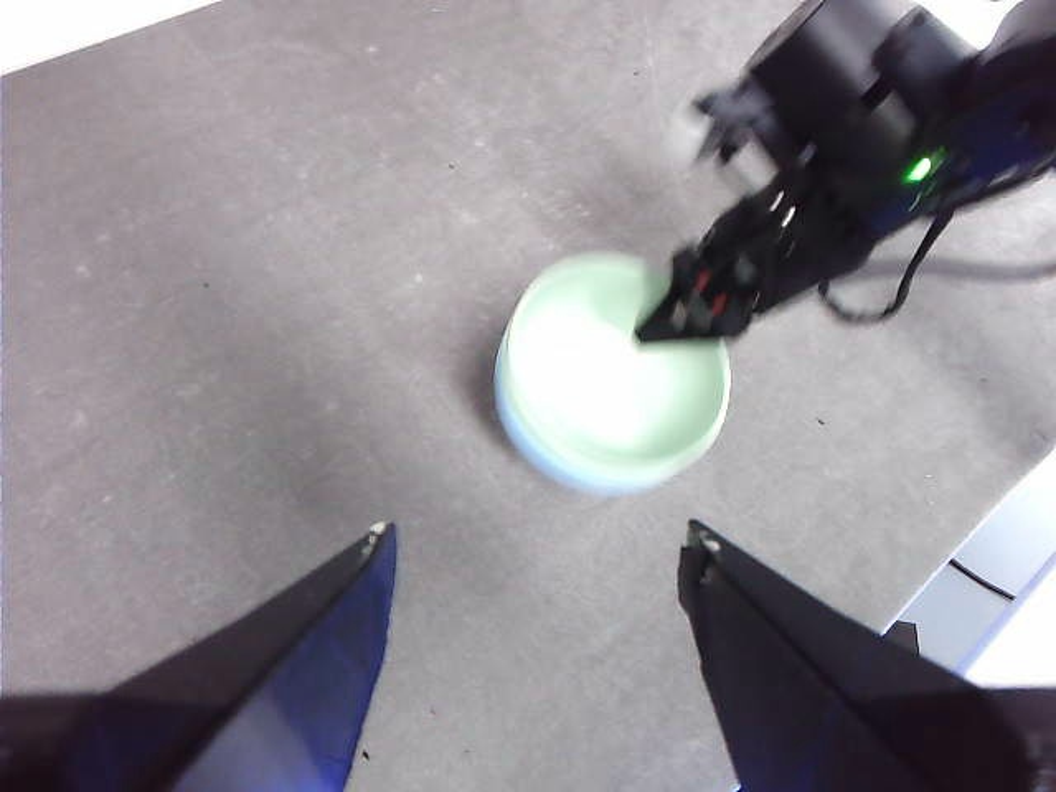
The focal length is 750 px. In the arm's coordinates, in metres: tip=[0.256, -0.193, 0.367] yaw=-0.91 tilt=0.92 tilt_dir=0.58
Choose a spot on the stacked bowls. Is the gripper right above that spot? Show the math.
Stacked bowls: pixel (611, 372)
Going straight down, the gripper lands at: (480, 769)
Gap right in the image ≈ 0.074 m
Gap up in the image ≈ 0.225 m
Image right, in the arm's axes = (cos(yaw), sin(yaw)) = (cos(-0.91), sin(-0.91)) = (0.614, -0.790)
Image up, in the arm's axes = (-sin(yaw), cos(yaw)) = (0.790, 0.614)
Move = gap right × image right + gap up × image up = 0.074 × (0.614, -0.790) + 0.225 × (0.790, 0.614) = (0.223, 0.080) m
Goal = tip + move = (0.256, -0.193) + (0.223, 0.080) = (0.479, -0.113) m
Length of the move = √(0.223² + 0.080²) = 0.237 m
Lined up (within 0.02 m)? 0.237 ≥ 0.02, so no
